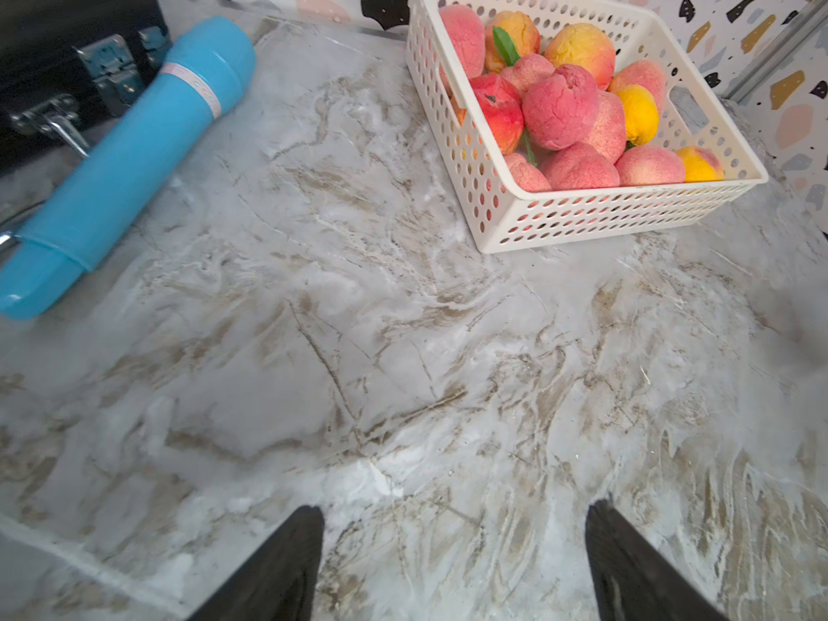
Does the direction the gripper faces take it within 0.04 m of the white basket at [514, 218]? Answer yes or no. No.
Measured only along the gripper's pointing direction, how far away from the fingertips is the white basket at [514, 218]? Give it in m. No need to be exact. ~0.21 m.
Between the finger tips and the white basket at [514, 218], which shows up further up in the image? The white basket at [514, 218].
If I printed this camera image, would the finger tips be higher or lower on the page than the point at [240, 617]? Higher.
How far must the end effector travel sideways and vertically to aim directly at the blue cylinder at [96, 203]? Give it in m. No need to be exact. 0.20 m left, 0.06 m up.
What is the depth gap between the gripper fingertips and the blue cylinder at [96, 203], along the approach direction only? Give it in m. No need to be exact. ~0.14 m.
